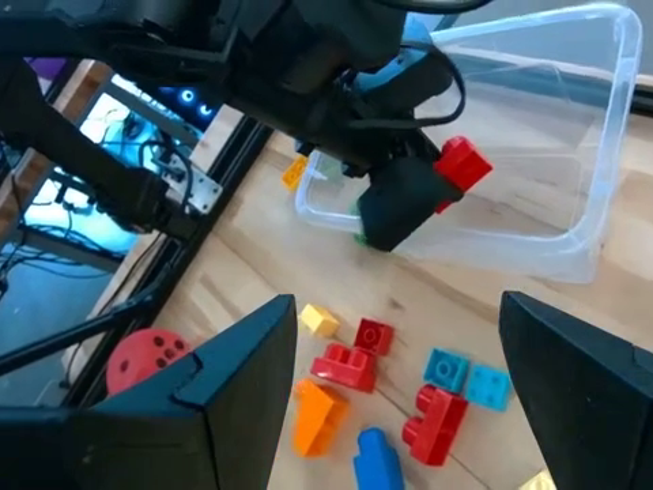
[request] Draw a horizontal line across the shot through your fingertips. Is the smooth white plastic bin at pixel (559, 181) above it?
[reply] Yes
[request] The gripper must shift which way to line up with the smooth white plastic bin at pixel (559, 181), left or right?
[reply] right
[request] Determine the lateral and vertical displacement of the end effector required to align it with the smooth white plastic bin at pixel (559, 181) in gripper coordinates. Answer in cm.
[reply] 17.9 right, 3.9 down
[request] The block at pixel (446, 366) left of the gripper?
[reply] No
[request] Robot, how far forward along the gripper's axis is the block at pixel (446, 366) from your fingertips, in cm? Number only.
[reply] 24.6
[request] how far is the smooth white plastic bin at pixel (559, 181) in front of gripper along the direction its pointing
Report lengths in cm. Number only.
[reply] 33.0
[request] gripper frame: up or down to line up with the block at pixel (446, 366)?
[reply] down
